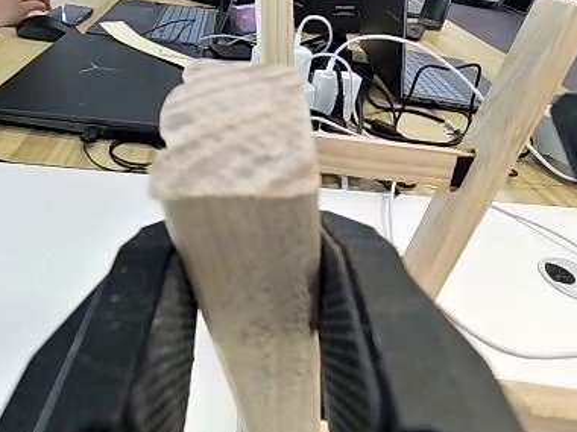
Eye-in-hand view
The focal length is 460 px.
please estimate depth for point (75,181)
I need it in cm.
45 centimetres

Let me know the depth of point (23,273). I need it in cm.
34 centimetres

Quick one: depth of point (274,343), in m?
0.09 metres

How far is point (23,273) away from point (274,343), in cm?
32 centimetres

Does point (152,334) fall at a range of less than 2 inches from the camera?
no

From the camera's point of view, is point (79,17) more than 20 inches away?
yes

